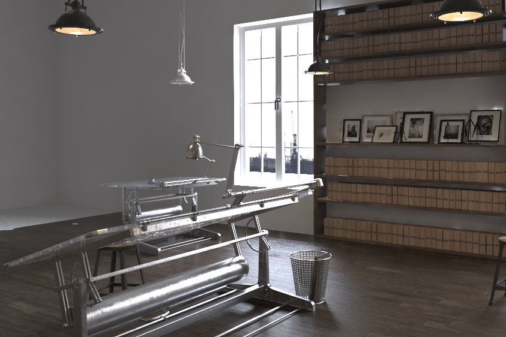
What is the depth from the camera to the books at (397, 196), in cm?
658.2
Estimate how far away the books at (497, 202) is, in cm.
592.8
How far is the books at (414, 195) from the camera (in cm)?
646.6
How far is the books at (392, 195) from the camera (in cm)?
662.8
